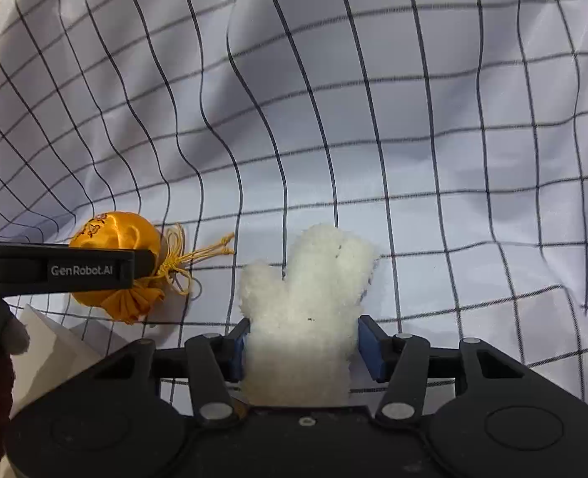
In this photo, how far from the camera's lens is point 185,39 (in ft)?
0.483

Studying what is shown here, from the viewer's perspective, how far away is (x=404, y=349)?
0.083 meters

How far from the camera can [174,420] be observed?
50 millimetres

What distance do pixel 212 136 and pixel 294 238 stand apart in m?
0.084

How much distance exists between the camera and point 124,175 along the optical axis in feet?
0.739

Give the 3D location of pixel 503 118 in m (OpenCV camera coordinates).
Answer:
(0.113, -0.067, 0.134)

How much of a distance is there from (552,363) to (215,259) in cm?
21.2

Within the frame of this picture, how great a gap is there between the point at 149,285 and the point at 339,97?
15.6cm

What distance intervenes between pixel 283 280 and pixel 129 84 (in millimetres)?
163

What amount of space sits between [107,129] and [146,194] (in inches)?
2.57

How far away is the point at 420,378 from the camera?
6.7 centimetres

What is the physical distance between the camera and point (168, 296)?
0.196 meters

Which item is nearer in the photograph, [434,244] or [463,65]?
[463,65]

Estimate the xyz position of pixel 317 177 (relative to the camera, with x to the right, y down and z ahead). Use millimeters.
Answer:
(15, -39, 195)

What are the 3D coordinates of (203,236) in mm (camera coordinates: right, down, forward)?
(-63, -2, 212)

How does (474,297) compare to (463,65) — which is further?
(474,297)

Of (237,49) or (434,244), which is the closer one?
(237,49)

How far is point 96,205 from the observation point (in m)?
0.248

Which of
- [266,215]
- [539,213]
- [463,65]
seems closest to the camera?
[463,65]

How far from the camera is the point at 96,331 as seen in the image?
19.1 cm

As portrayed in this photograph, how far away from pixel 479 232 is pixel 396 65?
0.351ft

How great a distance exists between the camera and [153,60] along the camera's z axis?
6.16 inches

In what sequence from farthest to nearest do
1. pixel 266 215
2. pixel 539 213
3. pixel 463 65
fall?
pixel 266 215, pixel 539 213, pixel 463 65
